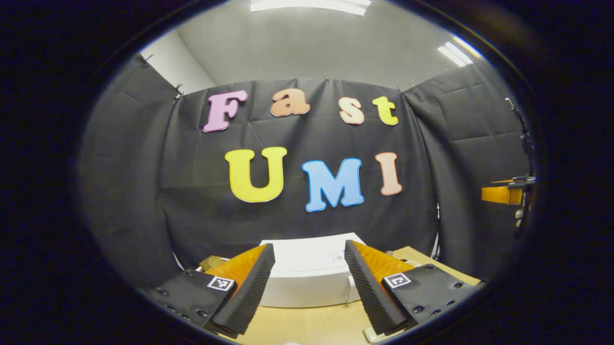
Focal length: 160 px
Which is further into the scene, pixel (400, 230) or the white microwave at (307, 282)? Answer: Pixel (400, 230)
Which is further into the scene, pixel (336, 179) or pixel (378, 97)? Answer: Pixel (378, 97)
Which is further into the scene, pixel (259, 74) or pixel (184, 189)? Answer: Pixel (259, 74)
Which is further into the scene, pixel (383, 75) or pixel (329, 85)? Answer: Pixel (383, 75)
